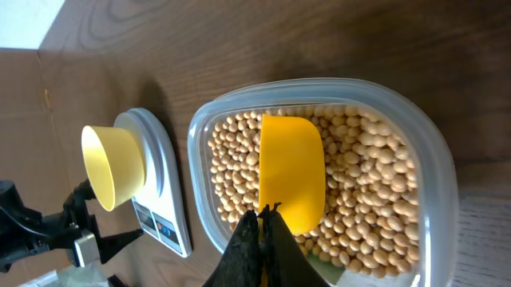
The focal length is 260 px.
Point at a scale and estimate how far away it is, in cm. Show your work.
Position in the image: (156, 202)
Edges: (136, 107), (169, 248)
Apparent size = sqrt((169 - 136)^2 + (248 - 107)^2) = 145 px
True size ≈ 22.1 cm
Depth = focal length * true size / apparent size = 260 * 22.1 / 145 = 39.6 cm
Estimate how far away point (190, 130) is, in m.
0.189
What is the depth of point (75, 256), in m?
0.365
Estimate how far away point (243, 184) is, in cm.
18.3
